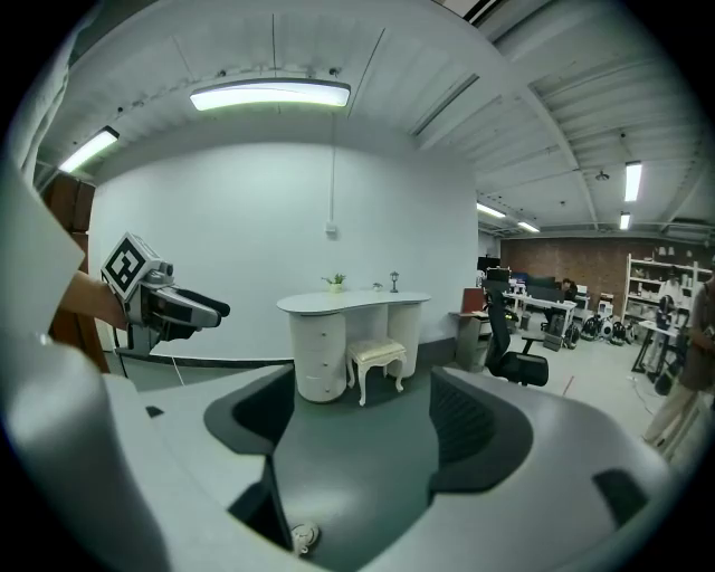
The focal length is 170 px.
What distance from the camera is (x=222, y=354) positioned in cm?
135.9

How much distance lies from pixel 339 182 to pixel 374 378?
1881 mm

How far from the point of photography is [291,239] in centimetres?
142.6

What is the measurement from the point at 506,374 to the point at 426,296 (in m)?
1.066

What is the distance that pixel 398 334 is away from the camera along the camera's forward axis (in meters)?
1.355

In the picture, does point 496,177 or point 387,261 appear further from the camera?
point 496,177

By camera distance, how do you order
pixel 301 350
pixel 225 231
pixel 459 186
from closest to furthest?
pixel 301 350, pixel 225 231, pixel 459 186

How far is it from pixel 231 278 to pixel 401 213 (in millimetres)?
1786

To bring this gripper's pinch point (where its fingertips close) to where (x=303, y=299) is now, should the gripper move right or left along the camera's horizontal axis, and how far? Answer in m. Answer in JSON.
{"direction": "left", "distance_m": 0.411}

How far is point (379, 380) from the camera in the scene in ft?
4.650

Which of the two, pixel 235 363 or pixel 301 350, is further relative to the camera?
pixel 235 363

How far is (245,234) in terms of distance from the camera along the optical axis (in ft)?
4.282

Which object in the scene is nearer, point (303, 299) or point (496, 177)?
point (303, 299)

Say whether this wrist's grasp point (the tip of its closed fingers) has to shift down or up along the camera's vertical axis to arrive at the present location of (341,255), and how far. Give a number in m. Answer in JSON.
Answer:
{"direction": "up", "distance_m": 0.337}

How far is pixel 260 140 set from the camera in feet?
3.931

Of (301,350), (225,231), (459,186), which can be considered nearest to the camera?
(301,350)

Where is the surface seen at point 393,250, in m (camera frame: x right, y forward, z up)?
(0.352, 1.709, 0.359)

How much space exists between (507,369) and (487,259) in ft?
16.489

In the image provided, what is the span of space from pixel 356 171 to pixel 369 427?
2152 millimetres

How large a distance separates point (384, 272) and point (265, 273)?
114.8cm

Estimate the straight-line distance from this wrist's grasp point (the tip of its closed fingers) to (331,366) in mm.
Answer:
1134

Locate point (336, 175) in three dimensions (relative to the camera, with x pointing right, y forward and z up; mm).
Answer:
(-221, 1456, 1057)

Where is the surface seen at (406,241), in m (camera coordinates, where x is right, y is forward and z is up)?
(0.494, 1.736, 0.465)

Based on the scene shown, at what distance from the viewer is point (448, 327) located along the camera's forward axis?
207.6cm

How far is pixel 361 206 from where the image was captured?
1.559 m

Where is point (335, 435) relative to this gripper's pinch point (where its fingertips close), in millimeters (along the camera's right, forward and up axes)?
(-144, 741, -885)

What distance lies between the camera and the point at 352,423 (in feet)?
3.094
